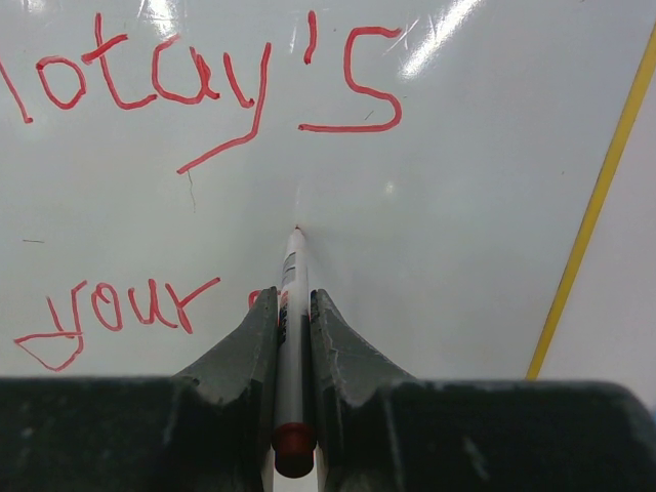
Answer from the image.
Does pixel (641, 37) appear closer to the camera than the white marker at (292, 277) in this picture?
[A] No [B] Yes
[A]
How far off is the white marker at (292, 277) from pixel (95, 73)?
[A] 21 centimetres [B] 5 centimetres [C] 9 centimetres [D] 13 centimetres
[D]
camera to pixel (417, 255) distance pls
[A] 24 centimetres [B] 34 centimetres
[A]
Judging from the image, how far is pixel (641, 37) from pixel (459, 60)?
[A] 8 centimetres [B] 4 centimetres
[A]
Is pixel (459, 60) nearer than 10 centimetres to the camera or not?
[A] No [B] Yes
[A]
